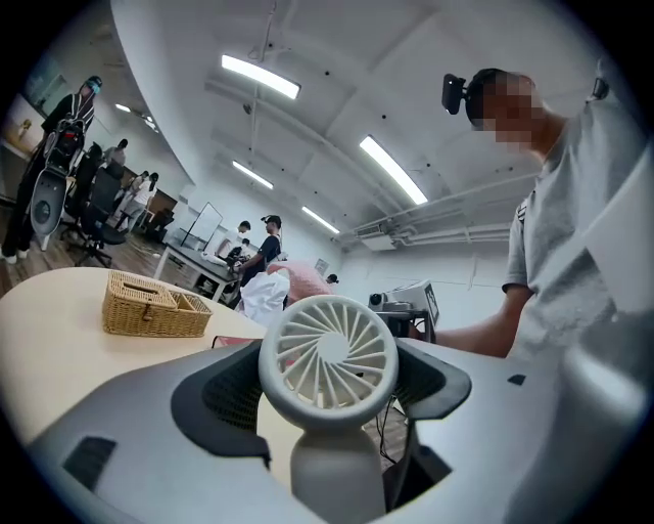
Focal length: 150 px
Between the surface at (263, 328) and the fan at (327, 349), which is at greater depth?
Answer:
The more distant is the surface at (263, 328).
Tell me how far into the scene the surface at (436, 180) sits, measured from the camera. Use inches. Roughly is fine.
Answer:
89 inches from the camera.
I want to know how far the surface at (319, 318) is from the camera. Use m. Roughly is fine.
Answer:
0.10 meters.
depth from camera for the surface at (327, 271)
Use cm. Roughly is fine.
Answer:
The camera is 554 centimeters from the surface at (327, 271).
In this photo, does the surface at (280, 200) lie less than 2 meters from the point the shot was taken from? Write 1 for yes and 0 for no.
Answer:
0
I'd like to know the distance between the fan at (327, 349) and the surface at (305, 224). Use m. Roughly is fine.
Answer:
Best guess: 5.37 meters.
